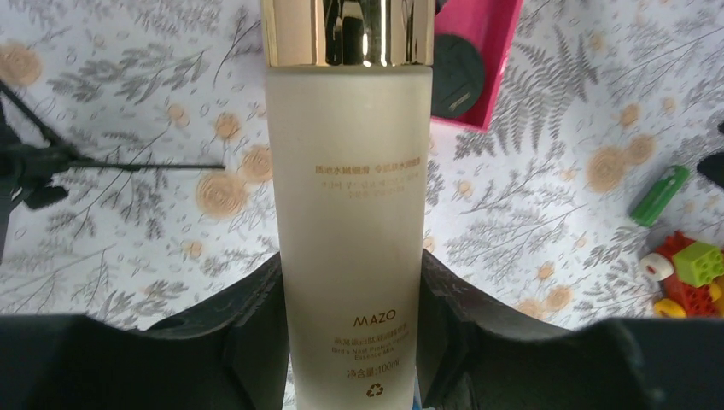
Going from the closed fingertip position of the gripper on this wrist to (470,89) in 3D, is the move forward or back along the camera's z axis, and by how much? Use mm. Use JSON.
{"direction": "forward", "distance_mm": 133}

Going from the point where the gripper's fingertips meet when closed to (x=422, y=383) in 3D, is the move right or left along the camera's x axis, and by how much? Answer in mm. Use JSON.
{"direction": "right", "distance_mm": 21}

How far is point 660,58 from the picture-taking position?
34.9cm

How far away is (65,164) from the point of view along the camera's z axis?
0.226 metres

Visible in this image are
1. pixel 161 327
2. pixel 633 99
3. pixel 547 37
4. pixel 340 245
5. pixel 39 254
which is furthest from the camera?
pixel 633 99

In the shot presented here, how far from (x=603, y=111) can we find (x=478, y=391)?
37.7 centimetres

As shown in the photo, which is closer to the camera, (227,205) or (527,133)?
(227,205)

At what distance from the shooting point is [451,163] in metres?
0.333

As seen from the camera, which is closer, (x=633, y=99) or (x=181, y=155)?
(x=181, y=155)

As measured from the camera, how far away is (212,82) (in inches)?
11.05

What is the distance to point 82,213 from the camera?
0.932ft

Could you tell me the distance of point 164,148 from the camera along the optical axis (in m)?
0.285

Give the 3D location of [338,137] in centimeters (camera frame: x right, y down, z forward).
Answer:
(-0.6, -1.6, 8.3)

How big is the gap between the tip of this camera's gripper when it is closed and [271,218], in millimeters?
181

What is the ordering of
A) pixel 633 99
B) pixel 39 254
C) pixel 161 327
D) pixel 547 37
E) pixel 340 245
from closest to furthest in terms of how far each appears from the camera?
pixel 161 327, pixel 340 245, pixel 39 254, pixel 547 37, pixel 633 99

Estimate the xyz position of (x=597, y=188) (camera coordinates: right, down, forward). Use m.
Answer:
(0.236, -0.021, 0.369)

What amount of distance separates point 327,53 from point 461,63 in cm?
22.6

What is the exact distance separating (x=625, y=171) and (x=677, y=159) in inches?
2.49

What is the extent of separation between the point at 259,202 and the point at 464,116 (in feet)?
0.604

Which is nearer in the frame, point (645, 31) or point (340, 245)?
point (340, 245)

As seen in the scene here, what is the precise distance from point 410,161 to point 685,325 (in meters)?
0.065

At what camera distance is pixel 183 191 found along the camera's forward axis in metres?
0.295

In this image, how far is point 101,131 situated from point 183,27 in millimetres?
100

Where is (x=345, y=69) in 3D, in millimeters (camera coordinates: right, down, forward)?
(-4, -30, 79)

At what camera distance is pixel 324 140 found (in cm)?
8.4

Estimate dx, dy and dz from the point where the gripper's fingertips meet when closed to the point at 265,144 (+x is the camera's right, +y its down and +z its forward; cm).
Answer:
(-7.8, -7.1, 15.0)

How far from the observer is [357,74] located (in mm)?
80
